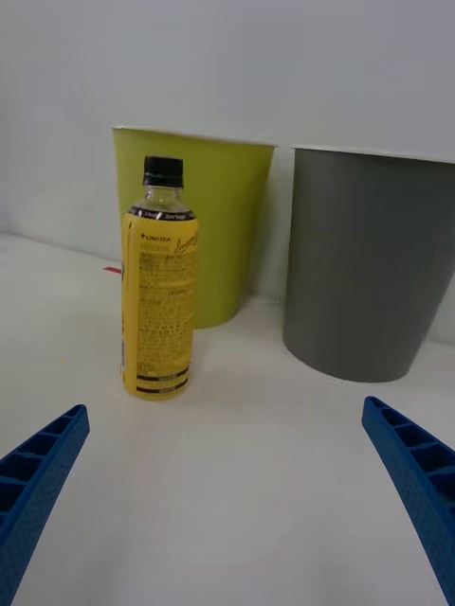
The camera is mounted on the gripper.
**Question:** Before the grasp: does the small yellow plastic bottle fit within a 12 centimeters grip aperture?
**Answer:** Yes

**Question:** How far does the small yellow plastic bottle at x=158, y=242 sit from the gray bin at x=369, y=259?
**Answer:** About 19.3 centimeters

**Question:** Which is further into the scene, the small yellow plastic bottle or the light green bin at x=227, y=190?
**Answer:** The light green bin

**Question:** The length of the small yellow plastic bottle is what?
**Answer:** About 20.3 centimeters

